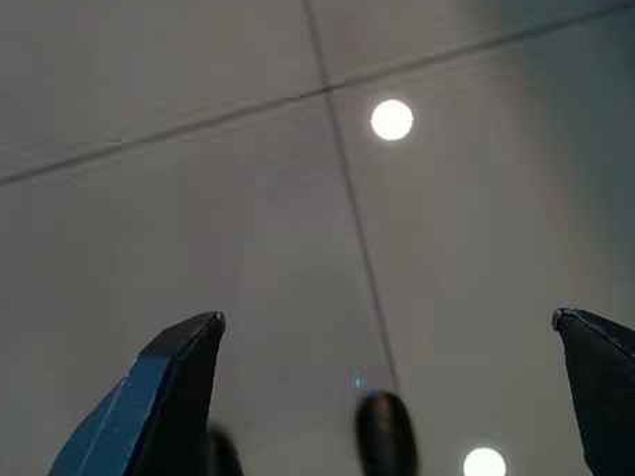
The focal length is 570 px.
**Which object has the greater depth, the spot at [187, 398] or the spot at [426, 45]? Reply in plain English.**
My answer is the spot at [426, 45].

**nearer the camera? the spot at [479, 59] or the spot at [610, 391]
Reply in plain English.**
Looks like the spot at [610, 391].

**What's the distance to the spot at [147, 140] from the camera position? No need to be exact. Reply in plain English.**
Somewhere near 75 cm.

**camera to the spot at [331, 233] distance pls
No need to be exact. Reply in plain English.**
About 69 cm from the camera.

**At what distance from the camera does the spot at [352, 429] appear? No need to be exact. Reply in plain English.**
66 cm or so.

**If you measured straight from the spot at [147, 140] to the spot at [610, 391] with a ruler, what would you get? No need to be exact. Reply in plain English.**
The distance is about 73 cm.

